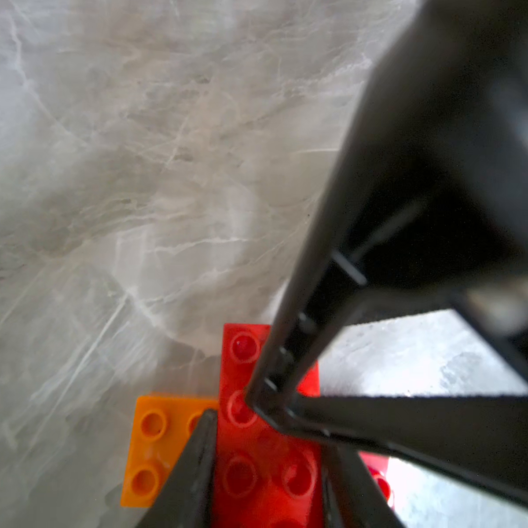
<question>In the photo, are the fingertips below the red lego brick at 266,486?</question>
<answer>No.</answer>
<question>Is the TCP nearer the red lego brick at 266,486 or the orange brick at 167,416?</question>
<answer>Go with the red lego brick.</answer>
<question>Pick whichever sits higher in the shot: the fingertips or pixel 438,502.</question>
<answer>The fingertips are higher in the shot.</answer>
